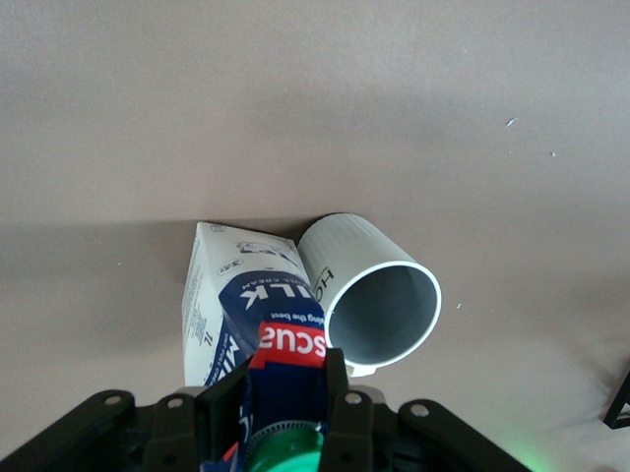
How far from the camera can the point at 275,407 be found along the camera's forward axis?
0.135 m

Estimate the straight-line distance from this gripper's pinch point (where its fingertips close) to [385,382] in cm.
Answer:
28.0

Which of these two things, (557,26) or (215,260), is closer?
(215,260)

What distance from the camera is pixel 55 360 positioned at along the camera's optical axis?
0.301 m

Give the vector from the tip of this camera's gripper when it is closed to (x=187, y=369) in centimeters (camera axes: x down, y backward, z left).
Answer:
(1.4, -6.1, 6.7)

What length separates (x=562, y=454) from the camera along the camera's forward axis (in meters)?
0.595

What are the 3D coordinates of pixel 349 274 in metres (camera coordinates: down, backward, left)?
(0.021, -0.236, -0.020)

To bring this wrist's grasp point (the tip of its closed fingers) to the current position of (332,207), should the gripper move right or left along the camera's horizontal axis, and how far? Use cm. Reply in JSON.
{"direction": "right", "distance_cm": 2.2}

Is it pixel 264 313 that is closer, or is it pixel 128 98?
pixel 264 313

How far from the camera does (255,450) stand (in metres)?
0.129

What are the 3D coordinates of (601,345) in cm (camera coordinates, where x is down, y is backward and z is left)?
(14.0, -50.0, -37.6)

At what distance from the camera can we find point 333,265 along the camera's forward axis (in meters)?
0.255

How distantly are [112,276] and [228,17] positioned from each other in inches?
7.92

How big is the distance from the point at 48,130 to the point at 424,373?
40.8 centimetres

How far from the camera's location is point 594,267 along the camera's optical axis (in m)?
0.432

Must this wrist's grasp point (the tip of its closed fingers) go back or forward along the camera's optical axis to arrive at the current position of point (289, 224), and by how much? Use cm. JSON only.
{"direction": "forward", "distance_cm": 14.4}

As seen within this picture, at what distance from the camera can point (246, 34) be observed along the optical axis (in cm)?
24.6

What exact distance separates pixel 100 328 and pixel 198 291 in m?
0.126

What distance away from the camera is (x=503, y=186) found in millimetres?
351

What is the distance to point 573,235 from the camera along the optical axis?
0.402 m

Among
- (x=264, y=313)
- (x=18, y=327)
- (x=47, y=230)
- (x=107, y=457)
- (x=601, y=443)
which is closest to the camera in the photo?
(x=107, y=457)

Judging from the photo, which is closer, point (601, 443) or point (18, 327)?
point (18, 327)

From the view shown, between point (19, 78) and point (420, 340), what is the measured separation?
0.302 metres

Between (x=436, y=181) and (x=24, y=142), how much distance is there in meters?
0.301

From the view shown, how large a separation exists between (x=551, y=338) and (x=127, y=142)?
0.500m

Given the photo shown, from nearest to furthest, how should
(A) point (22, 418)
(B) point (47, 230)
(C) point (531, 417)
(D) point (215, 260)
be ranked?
(D) point (215, 260) < (B) point (47, 230) < (A) point (22, 418) < (C) point (531, 417)

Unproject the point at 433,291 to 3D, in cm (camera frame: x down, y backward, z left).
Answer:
(3.4, -25.2, -7.6)
